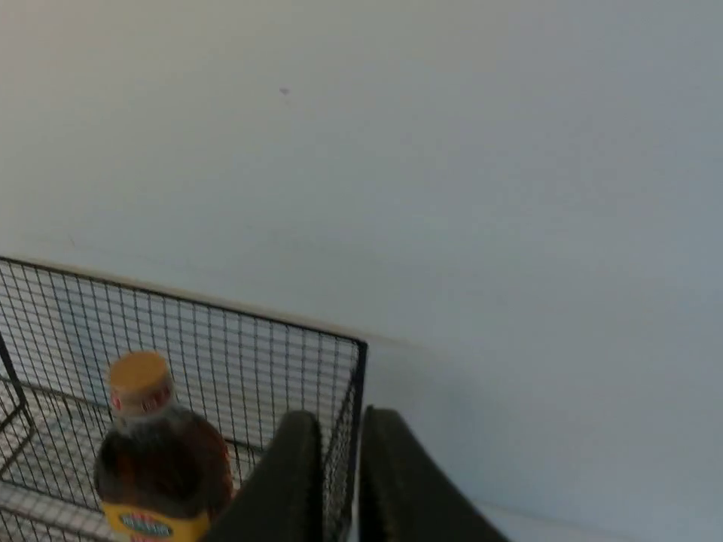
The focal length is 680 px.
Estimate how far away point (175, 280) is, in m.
0.589
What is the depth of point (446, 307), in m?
0.511
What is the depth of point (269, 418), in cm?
67.1
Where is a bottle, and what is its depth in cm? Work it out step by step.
Position in the image: (153, 452)
Endpoints: (99, 446), (227, 446)
Apparent size = 227 - 99 = 128 px
Physical size ≈ 8.0 cm
Depth = focal length * physical size / apparent size = 680 * 8.0 / 128 = 42.5 cm
